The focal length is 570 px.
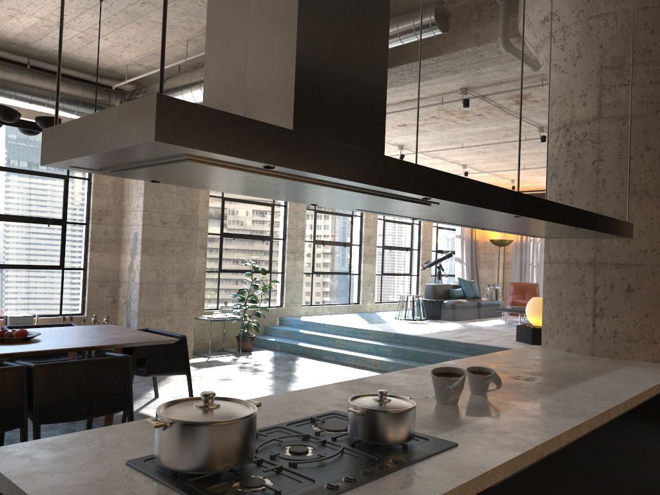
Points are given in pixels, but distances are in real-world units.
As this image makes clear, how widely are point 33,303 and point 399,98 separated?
5.45 meters

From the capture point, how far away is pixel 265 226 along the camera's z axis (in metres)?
10.3

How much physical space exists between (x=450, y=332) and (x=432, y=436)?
24.5 feet

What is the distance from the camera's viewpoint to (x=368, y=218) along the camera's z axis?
12.4 m

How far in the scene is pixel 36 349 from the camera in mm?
4273

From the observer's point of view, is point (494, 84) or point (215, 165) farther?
point (494, 84)

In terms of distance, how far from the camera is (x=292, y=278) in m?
10.7

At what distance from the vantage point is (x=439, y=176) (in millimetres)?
1785

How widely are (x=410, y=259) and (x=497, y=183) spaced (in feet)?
9.98

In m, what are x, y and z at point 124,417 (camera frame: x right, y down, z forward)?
(-1.81, 1.49, 5.03)

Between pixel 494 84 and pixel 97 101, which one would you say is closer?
pixel 494 84

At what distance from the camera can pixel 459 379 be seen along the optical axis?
2.20 metres

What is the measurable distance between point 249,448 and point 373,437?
389mm

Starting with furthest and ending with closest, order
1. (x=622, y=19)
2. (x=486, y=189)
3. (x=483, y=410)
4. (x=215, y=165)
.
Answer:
1. (x=622, y=19)
2. (x=483, y=410)
3. (x=486, y=189)
4. (x=215, y=165)

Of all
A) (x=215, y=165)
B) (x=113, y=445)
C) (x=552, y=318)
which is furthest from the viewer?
(x=552, y=318)

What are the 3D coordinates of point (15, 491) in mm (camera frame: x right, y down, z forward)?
(-721, 559, 1311)

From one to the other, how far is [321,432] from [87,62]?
21.5 feet

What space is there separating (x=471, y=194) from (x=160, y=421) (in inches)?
47.5

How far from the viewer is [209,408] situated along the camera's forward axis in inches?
57.7

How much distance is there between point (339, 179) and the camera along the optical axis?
145cm

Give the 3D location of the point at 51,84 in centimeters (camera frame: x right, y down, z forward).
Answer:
(-330, -193, 679)

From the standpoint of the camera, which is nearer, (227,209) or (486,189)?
(486,189)

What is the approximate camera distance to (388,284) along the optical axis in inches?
516
